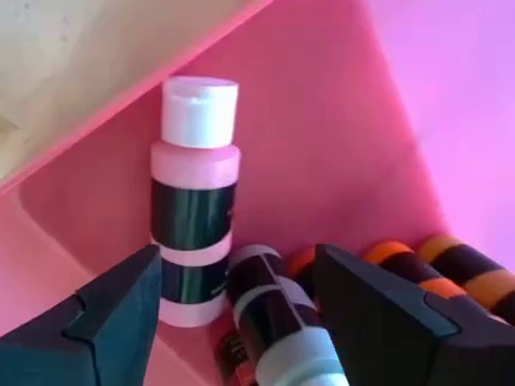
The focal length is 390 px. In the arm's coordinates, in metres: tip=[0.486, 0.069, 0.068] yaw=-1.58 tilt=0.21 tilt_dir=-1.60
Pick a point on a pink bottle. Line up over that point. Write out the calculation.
Pink bottle: pixel (193, 201)
Going straight down, the gripper lands at: (216, 213)
Gap right in the picture ≈ -0.008 m
Gap up in the picture ≈ 0.006 m
Picture right, in the arm's axes = (cos(yaw), sin(yaw)) = (cos(-1.58), sin(-1.58)) = (-0.009, -1.000)
Picture up, in the arm's axes = (-sin(yaw), cos(yaw)) = (1.000, -0.009)
Move = gap right * picture right + gap up * picture up = -0.008 * (-0.009, -1.000) + 0.006 * (1.000, -0.009) = (0.006, 0.008) m
Target = tip + move = (0.486, 0.069) + (0.006, 0.008) = (0.492, 0.077) m
Length of the move = sqrt(0.006^2 + 0.008^2) = 0.010 m
Lined up to begin with (within 0.02 m)? 0.010 < 0.02, so yes
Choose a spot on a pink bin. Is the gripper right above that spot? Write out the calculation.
Pink bin: pixel (496, 117)
Going straight down, the gripper lands at: (216, 213)
Gap right in the picture ≈ 0.157 m
Gap up in the picture ≈ 0.026 m
Picture right, in the arm's axes = (cos(yaw), sin(yaw)) = (cos(-1.58), sin(-1.58)) = (-0.009, -1.000)
Picture up, in the arm's axes = (-sin(yaw), cos(yaw)) = (1.000, -0.009)
Move = gap right * picture right + gap up * picture up = 0.157 * (-0.009, -1.000) + 0.026 * (1.000, -0.009) = (0.025, -0.157) m
Target = tip + move = (0.486, 0.069) + (0.025, -0.157) = (0.511, -0.088) m
Length of the move = sqrt(0.025^2 + (-0.157)^2) = 0.159 m
Lined up (within 0.02 m)? 0.159 >= 0.02, so no
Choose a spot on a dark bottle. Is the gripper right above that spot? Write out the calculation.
Dark bottle: pixel (277, 338)
Going straight down, the gripper lands at: (216, 213)
Gap right in the picture ≈ 0.018 m
Gap up in the picture ≈ -0.040 m
Picture right, in the arm's axes = (cos(yaw), sin(yaw)) = (cos(-1.58), sin(-1.58)) = (-0.009, -1.000)
Picture up, in the arm's axes = (-sin(yaw), cos(yaw)) = (1.000, -0.009)
Move = gap right * picture right + gap up * picture up = 0.018 * (-0.009, -1.000) + (-0.040) * (1.000, -0.009) = (-0.040, -0.018) m
Target = tip + move = (0.486, 0.069) + (-0.040, -0.018) = (0.446, 0.051) m
Length of the move = sqrt((-0.040)^2 + (-0.018)^2) = 0.044 m
Lined up (within 0.02 m)? 0.044 >= 0.02, so no
